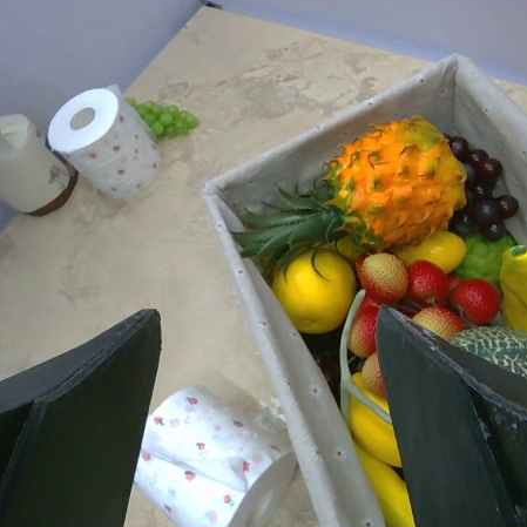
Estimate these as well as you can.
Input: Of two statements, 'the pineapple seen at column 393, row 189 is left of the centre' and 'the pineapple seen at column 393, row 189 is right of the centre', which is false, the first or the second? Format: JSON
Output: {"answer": "the first"}
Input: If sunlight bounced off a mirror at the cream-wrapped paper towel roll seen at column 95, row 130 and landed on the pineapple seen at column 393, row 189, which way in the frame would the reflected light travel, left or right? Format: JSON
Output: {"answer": "right"}
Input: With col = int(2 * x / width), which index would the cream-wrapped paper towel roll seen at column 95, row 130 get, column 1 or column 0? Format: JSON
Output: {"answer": "column 0"}
